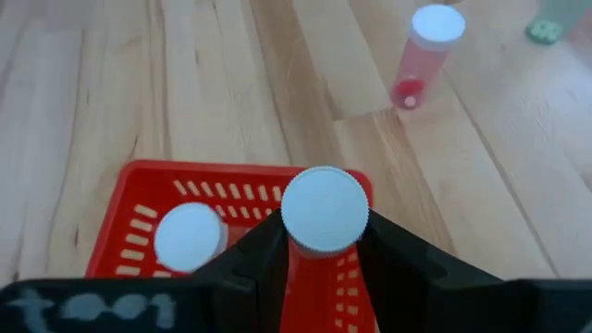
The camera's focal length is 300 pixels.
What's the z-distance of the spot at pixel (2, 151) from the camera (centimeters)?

~21.6 cm

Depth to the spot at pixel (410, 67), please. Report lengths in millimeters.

~174 mm

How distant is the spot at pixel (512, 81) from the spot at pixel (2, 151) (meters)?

~0.369 m

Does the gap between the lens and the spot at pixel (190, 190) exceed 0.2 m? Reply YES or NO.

NO

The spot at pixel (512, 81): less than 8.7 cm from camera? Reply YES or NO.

NO

